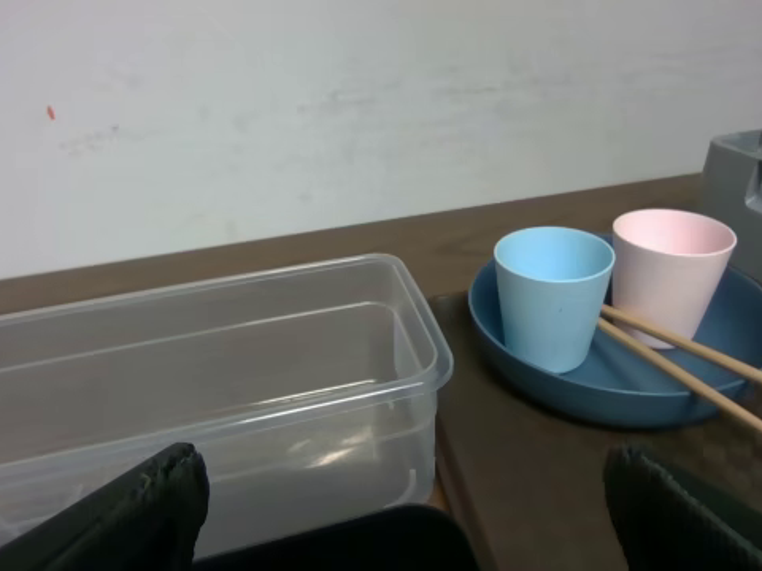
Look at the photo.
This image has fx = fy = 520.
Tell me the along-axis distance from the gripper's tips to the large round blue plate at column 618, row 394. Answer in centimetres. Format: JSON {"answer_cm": 16.1}
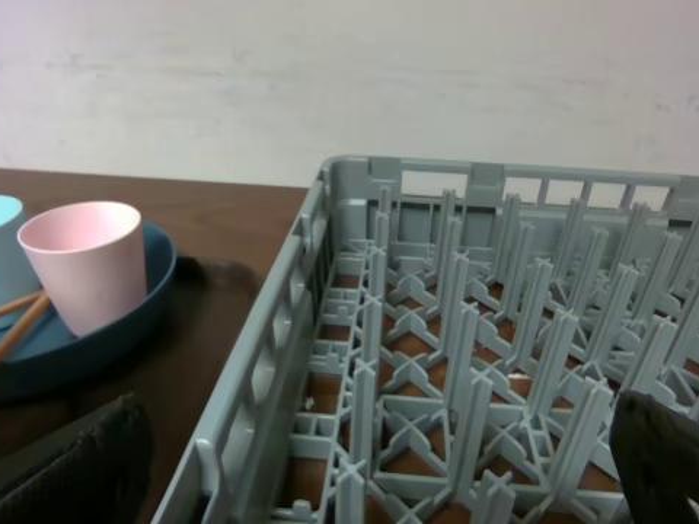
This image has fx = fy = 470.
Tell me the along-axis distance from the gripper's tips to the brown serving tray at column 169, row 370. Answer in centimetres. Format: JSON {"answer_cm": 19.4}
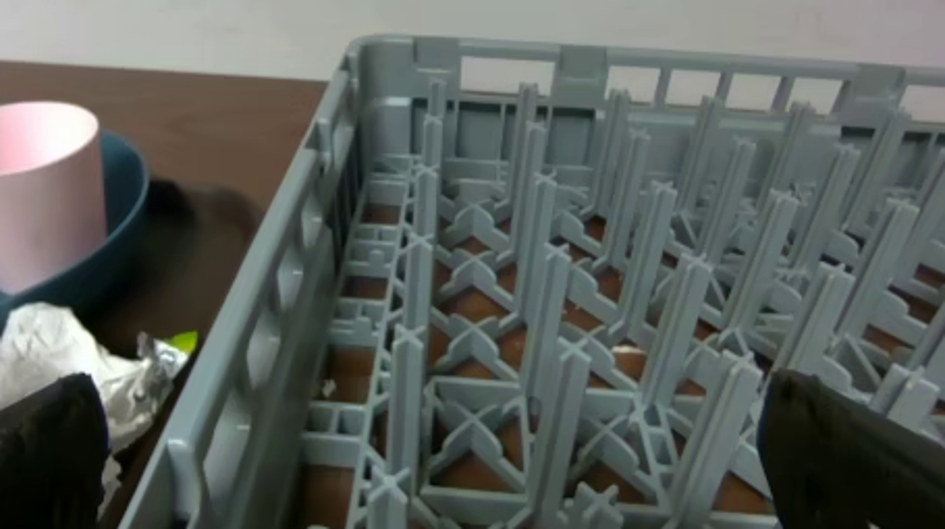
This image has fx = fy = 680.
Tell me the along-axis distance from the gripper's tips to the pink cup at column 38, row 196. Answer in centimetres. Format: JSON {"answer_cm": 20.1}
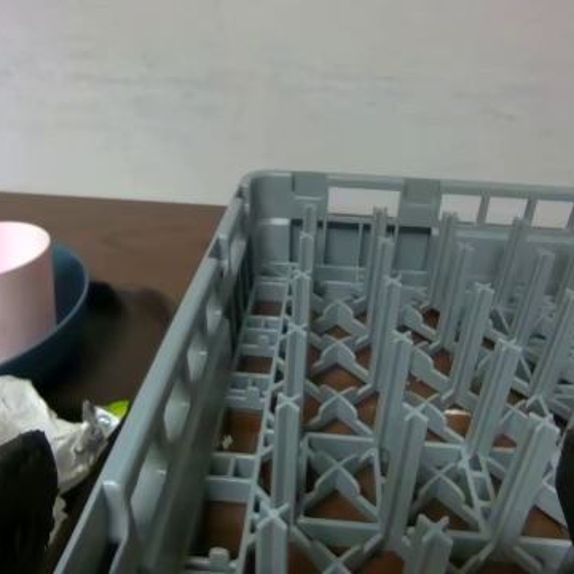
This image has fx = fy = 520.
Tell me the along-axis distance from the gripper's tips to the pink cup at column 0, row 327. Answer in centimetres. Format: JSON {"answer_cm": 20.2}
